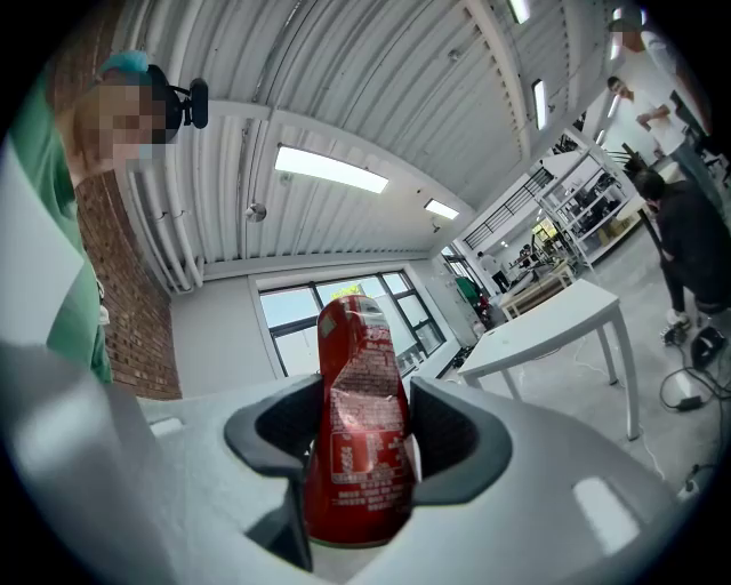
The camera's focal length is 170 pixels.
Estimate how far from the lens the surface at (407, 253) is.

approx. 451.1 centimeters

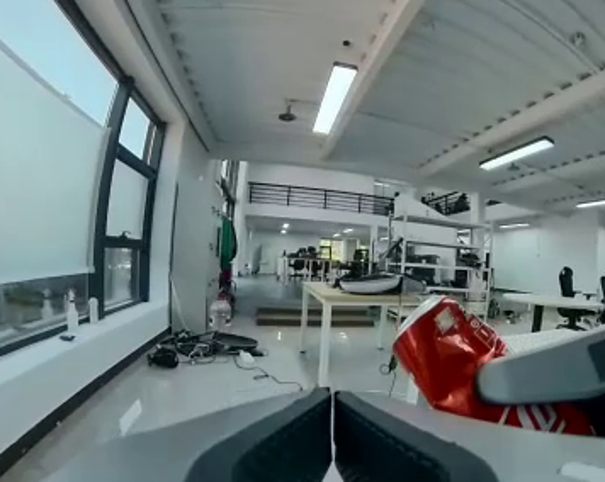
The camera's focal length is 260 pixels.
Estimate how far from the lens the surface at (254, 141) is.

approx. 417.1 centimeters

